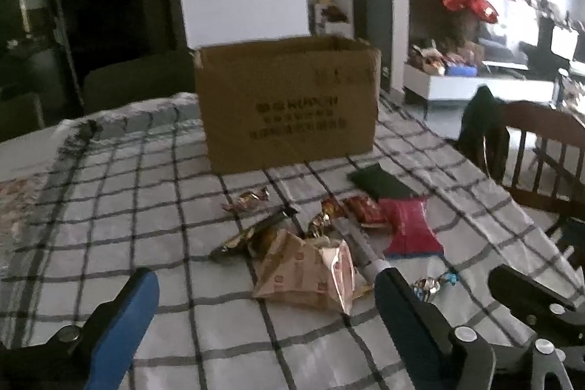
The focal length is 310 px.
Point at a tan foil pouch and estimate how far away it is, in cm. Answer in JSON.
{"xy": [305, 274], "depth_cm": 23.1}
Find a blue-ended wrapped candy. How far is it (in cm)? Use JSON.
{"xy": [434, 284], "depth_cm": 22.3}
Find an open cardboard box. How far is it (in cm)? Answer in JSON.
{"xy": [288, 102], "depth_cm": 36.0}
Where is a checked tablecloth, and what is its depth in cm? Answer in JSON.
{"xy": [220, 375], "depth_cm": 19.2}
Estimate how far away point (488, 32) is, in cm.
208.5
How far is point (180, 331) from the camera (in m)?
0.223
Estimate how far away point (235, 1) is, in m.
1.255
